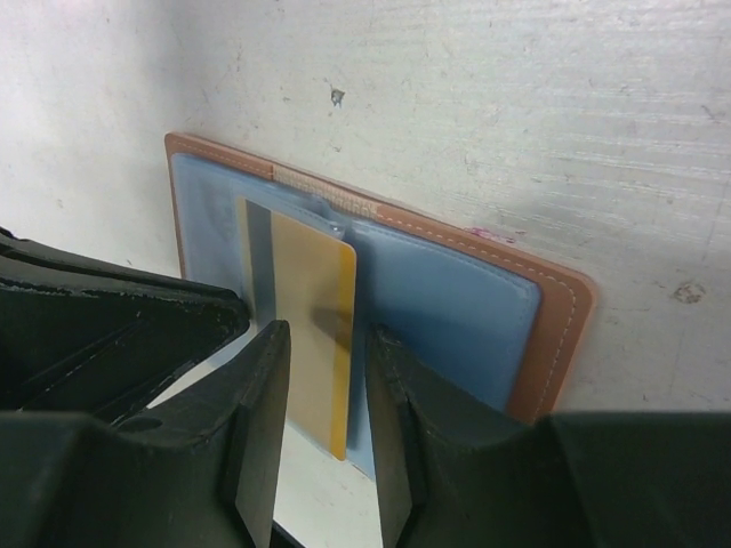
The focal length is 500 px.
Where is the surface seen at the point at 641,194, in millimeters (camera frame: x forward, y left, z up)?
(97, -53, 15)

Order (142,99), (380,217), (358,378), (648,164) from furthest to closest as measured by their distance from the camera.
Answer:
(142,99), (358,378), (380,217), (648,164)

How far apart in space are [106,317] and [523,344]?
0.12m

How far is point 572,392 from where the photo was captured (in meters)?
0.12

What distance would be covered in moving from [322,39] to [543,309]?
0.09m

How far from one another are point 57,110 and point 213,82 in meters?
0.15

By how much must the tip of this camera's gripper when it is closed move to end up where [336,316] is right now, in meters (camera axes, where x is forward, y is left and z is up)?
(0.004, -0.003, 0.005)

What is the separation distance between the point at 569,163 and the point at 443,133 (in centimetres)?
3.0

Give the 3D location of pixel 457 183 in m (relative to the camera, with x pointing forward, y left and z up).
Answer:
(0.121, -0.022, 0.022)

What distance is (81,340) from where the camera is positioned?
0.15 metres

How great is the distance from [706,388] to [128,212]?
9.60 inches

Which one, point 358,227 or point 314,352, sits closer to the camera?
point 358,227

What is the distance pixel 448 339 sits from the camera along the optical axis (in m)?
0.13

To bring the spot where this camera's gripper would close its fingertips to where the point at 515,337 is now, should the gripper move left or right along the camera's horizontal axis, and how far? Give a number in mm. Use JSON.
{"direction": "right", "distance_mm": 48}

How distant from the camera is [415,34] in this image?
0.376ft

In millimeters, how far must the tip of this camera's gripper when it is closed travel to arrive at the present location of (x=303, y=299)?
17

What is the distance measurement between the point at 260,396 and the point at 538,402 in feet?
0.24

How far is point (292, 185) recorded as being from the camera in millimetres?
158

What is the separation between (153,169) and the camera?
215 mm

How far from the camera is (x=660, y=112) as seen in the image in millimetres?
90

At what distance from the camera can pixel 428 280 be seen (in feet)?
0.43

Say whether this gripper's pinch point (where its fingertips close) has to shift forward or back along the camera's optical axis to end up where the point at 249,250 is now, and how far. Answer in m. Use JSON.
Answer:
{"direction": "forward", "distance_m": 0.023}

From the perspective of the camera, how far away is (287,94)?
0.482 ft

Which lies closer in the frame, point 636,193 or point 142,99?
point 636,193

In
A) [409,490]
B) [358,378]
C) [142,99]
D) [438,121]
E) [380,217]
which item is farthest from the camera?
[142,99]

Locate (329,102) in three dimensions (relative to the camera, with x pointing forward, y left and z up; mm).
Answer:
(137, 10, 48)

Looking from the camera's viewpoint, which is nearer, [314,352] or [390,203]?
[390,203]
